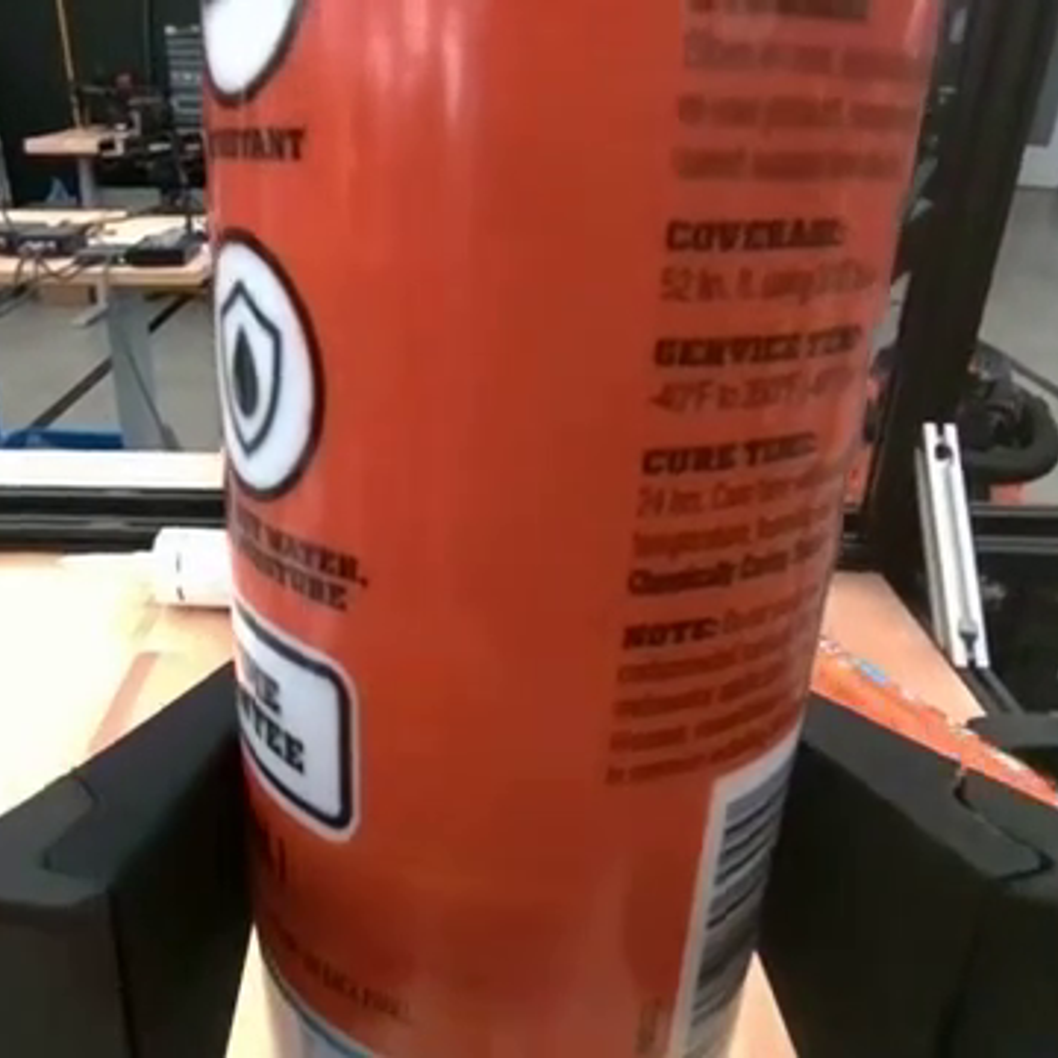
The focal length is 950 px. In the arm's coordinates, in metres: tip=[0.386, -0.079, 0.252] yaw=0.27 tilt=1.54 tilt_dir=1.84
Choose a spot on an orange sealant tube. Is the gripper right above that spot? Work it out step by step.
Orange sealant tube: pixel (556, 192)
Spot straight below the gripper: below the picture
Gap right in the picture ≈ -0.002 m
Gap up in the picture ≈ -0.038 m (as if seen from straight overhead; perspective puts the point's pixel above the landing spot)
Picture right, in the arm's axes = (cos(yaw), sin(yaw)) = (cos(0.27), sin(0.27)) = (0.964, 0.267)
Picture up, in the arm's axes = (-sin(yaw), cos(yaw)) = (-0.267, 0.964)
Move = gap right × picture right + gap up × picture up = -0.002 × (0.964, 0.267) + (-0.038) × (-0.267, 0.964) = (0.008, -0.037) m
Goal = tip + move = (0.386, -0.079) + (0.008, -0.037) = (0.394, -0.116) m
Distance to move = √(0.008² + (-0.037)²) = 0.038 m
Lined up (within 0.02 m)? 0.038 ≥ 0.02, so no
